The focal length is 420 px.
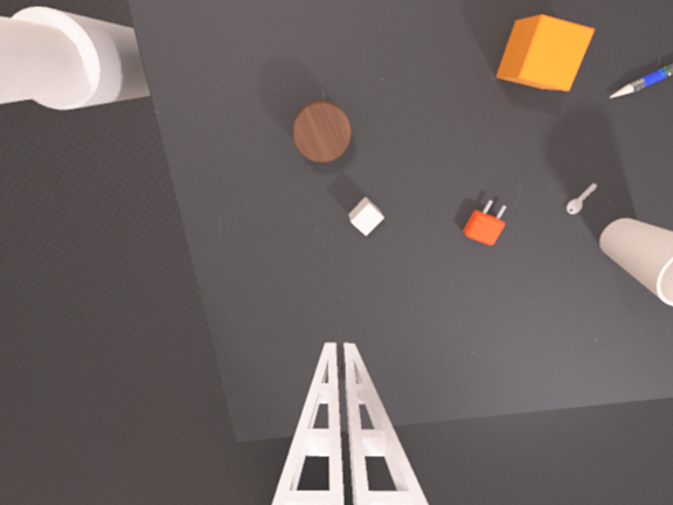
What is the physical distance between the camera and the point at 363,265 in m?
0.536

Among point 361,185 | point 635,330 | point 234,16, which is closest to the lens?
point 234,16

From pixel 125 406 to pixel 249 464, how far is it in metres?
0.487

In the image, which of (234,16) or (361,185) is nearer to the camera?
(234,16)

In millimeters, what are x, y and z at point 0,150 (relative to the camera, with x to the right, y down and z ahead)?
(-829, -252, 1011)

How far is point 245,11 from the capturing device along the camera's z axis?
41.5 centimetres

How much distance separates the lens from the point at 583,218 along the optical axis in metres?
0.531

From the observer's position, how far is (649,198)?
52.6cm

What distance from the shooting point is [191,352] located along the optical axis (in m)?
1.285

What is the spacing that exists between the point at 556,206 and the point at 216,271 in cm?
43.1

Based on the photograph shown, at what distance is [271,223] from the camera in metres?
0.504

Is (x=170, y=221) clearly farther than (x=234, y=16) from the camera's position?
Yes

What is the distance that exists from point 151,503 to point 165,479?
0.473ft

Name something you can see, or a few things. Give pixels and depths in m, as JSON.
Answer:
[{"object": "block", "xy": [366, 215], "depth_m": 0.478}, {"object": "cube", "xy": [545, 53], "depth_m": 0.400}, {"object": "cup", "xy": [653, 256], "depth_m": 0.454}, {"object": "key", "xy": [577, 202], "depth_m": 0.518}, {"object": "pen", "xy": [657, 75], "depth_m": 0.459}, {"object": "cylinder", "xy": [321, 131], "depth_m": 0.430}]

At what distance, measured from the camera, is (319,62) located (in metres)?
0.438

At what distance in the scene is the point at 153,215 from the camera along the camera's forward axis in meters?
1.104

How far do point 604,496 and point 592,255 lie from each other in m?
1.690

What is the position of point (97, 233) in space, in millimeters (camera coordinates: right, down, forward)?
(-648, -52, 1112)
